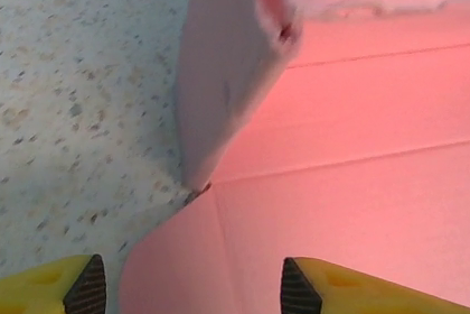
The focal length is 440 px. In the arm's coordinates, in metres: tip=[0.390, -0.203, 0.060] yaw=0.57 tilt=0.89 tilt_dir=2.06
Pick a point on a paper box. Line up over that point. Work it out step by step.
Paper box: pixel (362, 75)
Spot straight below the gripper: (178, 289)
Error right in the picture ≈ 0.070 m
Error up in the picture ≈ 0.078 m
Picture right, in the arm's axes = (cos(yaw), sin(yaw)) = (cos(0.57), sin(0.57)) = (0.842, 0.540)
Picture up, in the arm's axes = (-sin(yaw), cos(yaw)) = (-0.540, 0.842)
Move = error right * picture right + error up * picture up = 0.070 * (0.842, 0.540) + 0.078 * (-0.540, 0.842) = (0.017, 0.103) m
Goal = tip + move = (0.390, -0.203) + (0.017, 0.103) = (0.407, -0.100) m
Length of the move = sqrt(0.017^2 + 0.103^2) = 0.104 m
Lined up before the move (within 0.02 m)? 0.104 >= 0.02, so no
